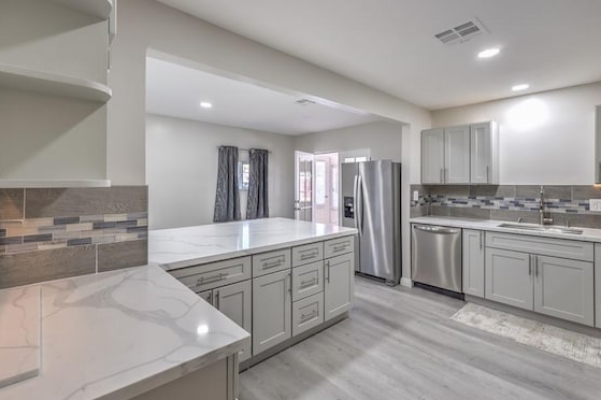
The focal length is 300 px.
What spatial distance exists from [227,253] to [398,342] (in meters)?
1.68

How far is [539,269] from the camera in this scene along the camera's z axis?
2.94m

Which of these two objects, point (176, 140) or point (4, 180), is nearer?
point (4, 180)

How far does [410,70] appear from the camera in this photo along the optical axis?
111 inches

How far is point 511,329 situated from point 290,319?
2.11 metres

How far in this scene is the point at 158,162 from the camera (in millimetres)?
4734

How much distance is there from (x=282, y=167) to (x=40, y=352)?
18.5ft

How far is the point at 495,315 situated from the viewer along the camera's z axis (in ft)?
10.3

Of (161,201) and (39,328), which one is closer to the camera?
(39,328)

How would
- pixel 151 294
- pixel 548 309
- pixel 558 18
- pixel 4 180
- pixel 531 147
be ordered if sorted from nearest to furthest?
pixel 4 180
pixel 151 294
pixel 558 18
pixel 548 309
pixel 531 147

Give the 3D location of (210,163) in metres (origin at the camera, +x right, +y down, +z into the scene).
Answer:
(-1.59, -0.63, 5.28)

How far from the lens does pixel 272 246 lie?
2.23 meters

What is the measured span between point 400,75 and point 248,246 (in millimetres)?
2216

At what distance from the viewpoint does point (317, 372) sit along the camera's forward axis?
2174mm

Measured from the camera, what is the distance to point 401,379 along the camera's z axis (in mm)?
2106

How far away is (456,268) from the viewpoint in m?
3.53

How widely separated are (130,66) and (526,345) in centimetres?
359

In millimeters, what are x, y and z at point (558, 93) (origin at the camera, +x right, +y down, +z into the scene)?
(2832, -1175, 3269)

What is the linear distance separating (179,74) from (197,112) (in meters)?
1.58

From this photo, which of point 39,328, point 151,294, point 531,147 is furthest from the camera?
point 531,147

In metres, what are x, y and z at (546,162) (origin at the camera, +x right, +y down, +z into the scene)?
(2.81, -0.42, 3.41)

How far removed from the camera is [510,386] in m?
2.03
